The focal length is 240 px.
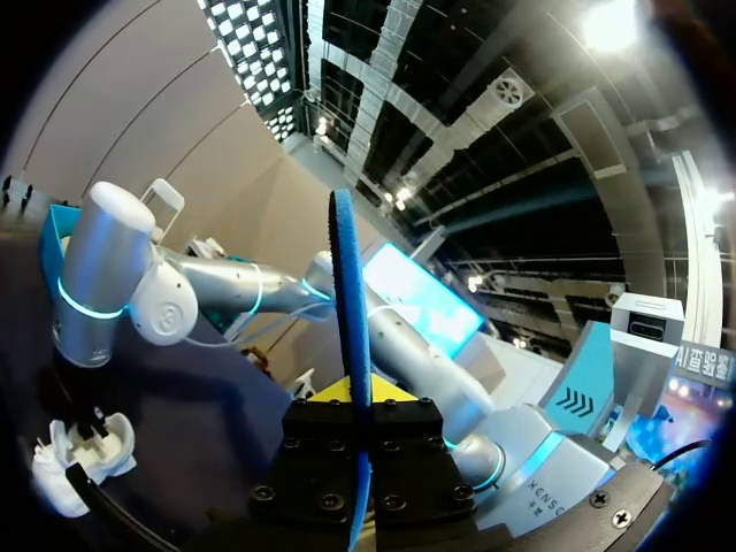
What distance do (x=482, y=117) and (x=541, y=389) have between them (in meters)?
4.813

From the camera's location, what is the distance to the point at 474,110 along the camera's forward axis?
3.669 m

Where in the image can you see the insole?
[351, 288]

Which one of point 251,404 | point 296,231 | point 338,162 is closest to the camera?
point 251,404

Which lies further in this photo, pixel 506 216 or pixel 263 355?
pixel 506 216

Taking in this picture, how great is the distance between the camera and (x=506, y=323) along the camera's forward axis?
882.7 cm

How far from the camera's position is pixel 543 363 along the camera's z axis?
222.7 centimetres

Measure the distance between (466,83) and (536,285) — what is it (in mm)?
6168

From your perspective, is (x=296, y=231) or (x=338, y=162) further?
(x=338, y=162)

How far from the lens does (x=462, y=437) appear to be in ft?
0.922

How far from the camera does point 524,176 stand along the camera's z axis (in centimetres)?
436.7

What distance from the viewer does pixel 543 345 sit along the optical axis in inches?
292.19

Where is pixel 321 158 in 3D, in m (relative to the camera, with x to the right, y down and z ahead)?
(-1.971, -5.453, 9.649)

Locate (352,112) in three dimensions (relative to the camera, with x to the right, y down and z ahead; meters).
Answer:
(-0.462, -5.749, 6.804)

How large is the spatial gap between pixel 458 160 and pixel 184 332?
6.976 m

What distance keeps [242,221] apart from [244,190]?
368 mm

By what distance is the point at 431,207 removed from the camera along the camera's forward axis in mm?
8179

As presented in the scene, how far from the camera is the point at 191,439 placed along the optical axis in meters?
0.369
